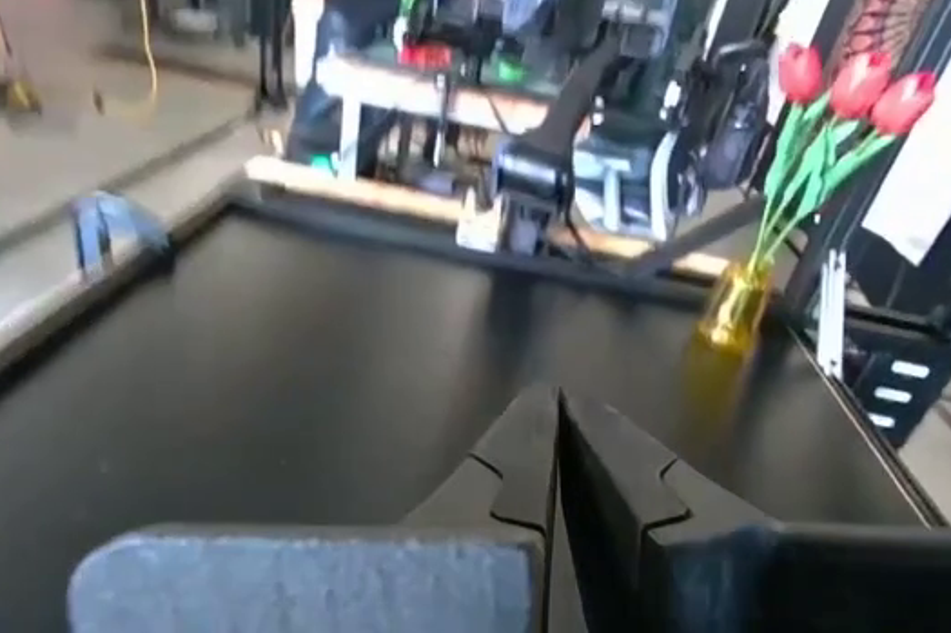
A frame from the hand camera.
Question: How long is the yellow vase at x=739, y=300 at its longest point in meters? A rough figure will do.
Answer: Around 0.10 m

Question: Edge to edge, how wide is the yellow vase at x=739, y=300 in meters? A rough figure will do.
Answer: Around 0.06 m

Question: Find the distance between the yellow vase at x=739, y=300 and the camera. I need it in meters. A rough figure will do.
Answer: Around 0.64 m

